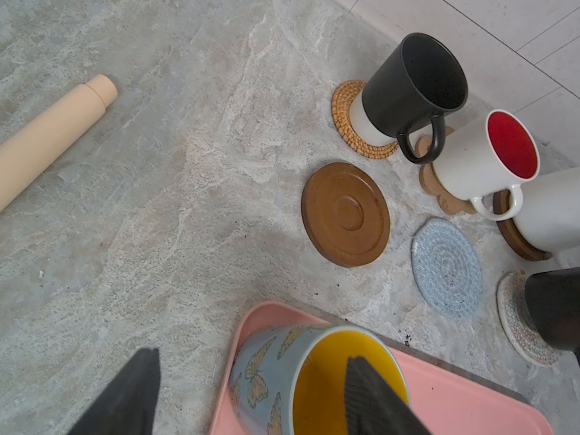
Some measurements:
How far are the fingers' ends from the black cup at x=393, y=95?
0.325 m
